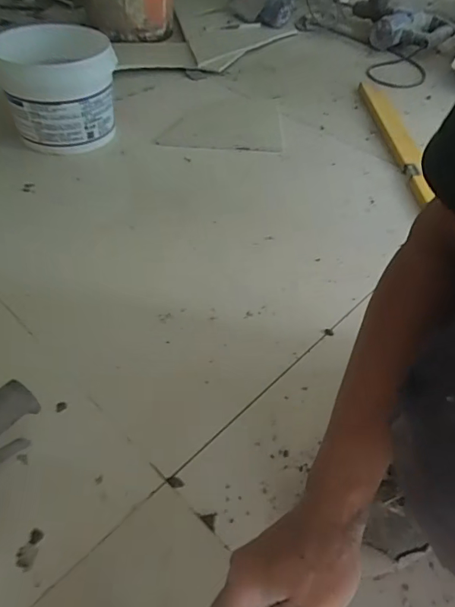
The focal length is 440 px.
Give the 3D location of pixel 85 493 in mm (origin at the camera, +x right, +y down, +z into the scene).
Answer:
(-150, 200, 460)

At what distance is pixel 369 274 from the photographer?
28.40 inches

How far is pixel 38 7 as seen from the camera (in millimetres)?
1535

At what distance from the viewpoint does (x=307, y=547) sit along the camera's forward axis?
29.1 cm

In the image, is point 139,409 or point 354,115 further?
point 354,115

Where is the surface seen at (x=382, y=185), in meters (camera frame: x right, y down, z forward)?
(0.312, -0.237, 0.900)

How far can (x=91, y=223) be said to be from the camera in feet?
2.628

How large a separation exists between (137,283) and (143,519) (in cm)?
36.2

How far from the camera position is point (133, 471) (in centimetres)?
48.0

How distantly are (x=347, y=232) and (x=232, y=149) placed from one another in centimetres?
33.0

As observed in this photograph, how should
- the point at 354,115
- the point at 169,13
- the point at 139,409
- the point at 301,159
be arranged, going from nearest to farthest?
the point at 139,409, the point at 301,159, the point at 354,115, the point at 169,13

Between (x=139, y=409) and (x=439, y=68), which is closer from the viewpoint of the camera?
(x=139, y=409)

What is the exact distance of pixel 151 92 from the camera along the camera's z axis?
114.2cm

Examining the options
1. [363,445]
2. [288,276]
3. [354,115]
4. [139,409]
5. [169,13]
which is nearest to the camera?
[363,445]

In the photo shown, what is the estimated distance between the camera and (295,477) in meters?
0.491

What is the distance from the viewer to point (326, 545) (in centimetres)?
29.2

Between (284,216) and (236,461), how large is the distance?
18.43 inches

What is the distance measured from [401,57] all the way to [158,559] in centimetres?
150.6

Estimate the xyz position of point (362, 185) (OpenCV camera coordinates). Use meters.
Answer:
(0.274, -0.240, 0.906)

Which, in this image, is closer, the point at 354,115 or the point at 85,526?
the point at 85,526

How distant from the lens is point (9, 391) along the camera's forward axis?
0.414 metres

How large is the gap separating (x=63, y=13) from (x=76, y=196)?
3.786 ft

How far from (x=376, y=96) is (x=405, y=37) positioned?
0.367 metres
